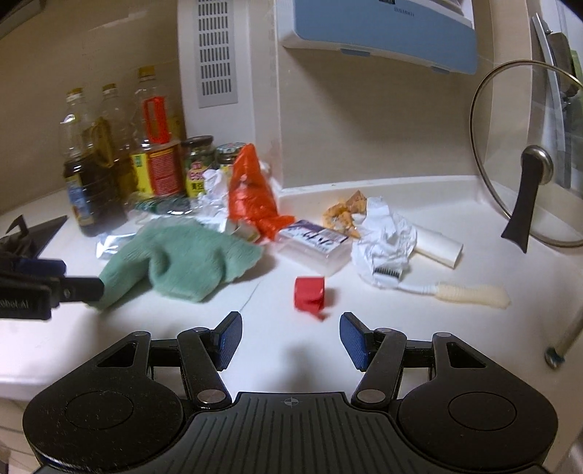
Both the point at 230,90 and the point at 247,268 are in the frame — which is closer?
the point at 247,268

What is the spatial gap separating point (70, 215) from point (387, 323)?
0.730m

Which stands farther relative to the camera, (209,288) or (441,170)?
(441,170)

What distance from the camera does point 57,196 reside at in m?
0.550

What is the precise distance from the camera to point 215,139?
1.721ft

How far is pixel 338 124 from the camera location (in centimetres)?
35.4

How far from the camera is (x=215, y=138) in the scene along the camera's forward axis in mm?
524

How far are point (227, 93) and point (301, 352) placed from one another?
0.501m

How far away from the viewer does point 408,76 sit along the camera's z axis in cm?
33.3

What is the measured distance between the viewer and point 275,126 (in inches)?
14.28

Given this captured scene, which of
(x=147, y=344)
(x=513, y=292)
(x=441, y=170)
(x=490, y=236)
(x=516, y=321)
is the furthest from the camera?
(x=441, y=170)

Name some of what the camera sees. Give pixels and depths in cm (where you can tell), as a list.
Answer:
- clear plastic box [313, 244]
- small red wrapper [310, 294]: 24.8 cm
- glass pot lid [528, 164]
- orange-red bag [251, 197]: 36.9 cm
- white brush [470, 294]: 25.3 cm
- white counter [437, 328]

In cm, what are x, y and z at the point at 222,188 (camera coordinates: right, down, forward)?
(-11.5, -10.8, 45.7)

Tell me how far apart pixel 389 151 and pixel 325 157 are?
0.373 ft

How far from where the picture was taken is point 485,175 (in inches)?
16.91

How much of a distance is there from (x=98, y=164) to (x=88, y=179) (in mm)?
33

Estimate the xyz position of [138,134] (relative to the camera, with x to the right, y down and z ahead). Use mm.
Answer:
(-286, -222, 430)

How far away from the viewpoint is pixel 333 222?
1.227ft
